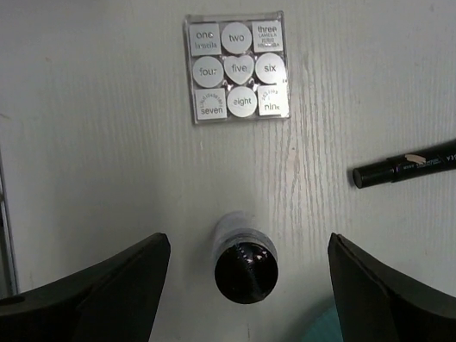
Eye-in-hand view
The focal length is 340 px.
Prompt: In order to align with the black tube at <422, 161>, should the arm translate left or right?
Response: right

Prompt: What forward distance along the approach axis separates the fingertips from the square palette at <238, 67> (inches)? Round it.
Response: 5 in

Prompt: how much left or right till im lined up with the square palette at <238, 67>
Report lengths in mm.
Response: left 10 mm

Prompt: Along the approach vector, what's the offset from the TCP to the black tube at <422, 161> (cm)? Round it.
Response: 9 cm

